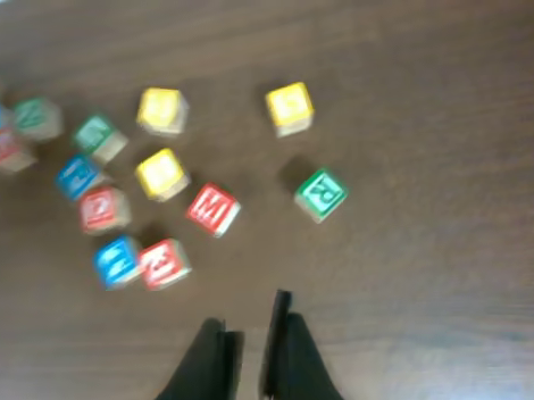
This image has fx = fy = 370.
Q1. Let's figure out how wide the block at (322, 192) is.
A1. 3.5 cm wide.

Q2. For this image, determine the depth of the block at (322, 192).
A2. It's 29.7 cm away.

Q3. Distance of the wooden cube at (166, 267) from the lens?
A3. Roughly 30.8 cm.

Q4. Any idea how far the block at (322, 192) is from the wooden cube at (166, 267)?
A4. Roughly 14.2 cm in a straight line.

